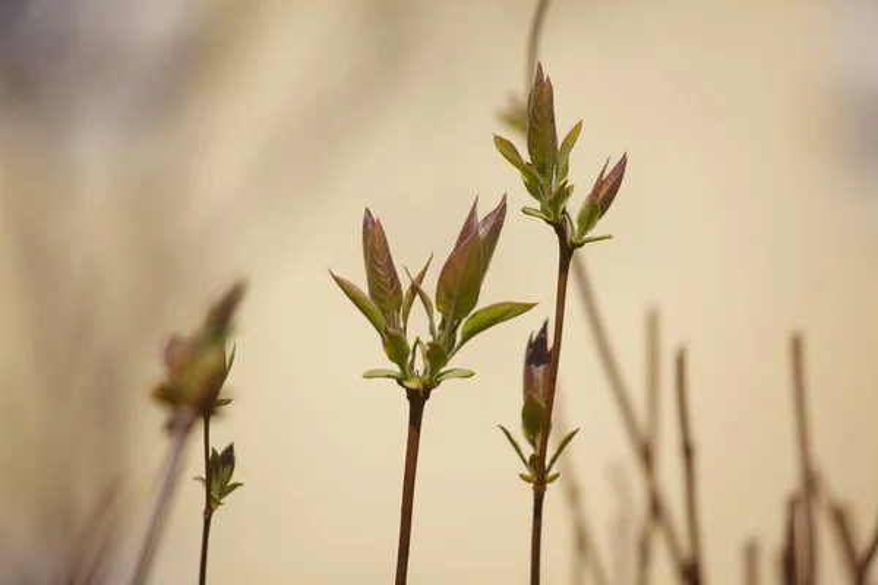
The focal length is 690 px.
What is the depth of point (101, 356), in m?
0.203
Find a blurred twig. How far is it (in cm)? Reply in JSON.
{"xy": [628, 413], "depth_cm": 18.4}
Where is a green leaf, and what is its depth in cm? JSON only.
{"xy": [382, 274], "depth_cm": 11.1}
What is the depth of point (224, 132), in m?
0.194
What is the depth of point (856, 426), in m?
0.175
